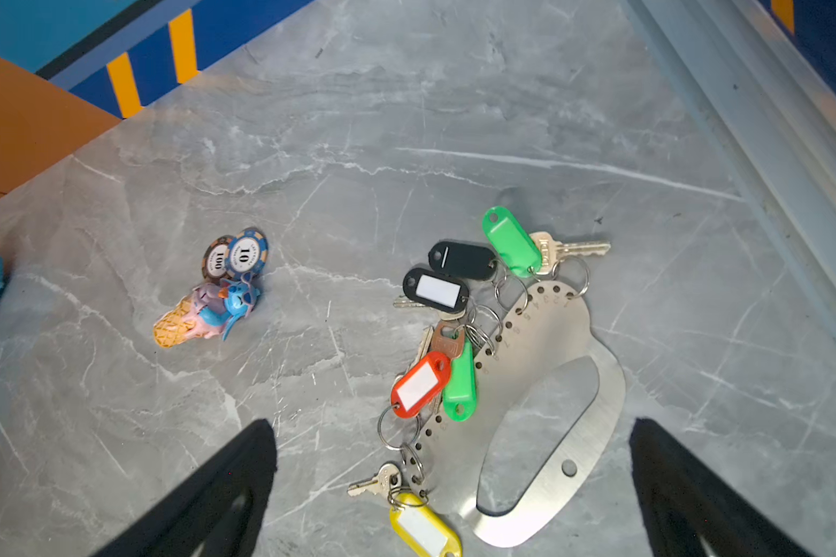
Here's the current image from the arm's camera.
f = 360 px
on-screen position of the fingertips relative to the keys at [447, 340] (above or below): Below.
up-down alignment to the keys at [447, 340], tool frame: Down: 0.078 m.
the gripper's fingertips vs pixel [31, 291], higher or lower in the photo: Lower.
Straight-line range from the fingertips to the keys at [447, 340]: 0.143 m.
